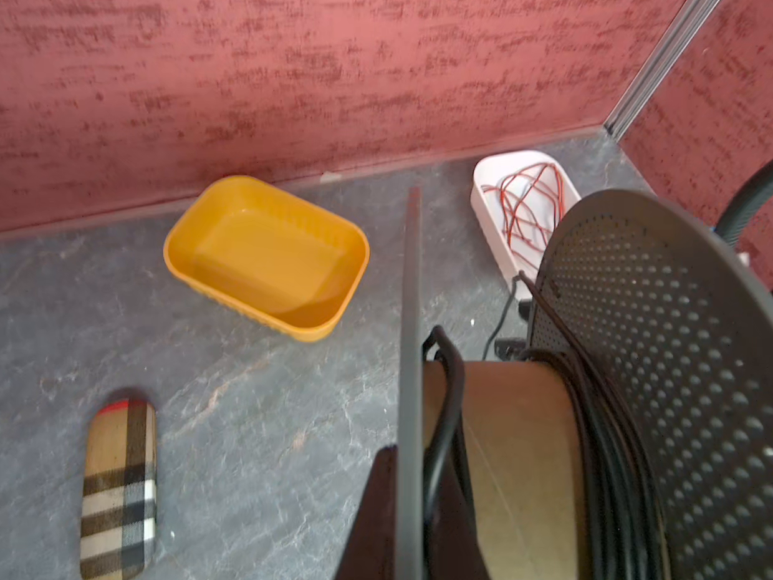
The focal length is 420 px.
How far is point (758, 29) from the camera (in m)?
0.652
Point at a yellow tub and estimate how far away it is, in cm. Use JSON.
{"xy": [258, 249], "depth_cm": 61.5}
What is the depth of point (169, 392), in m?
0.503
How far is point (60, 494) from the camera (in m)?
0.438
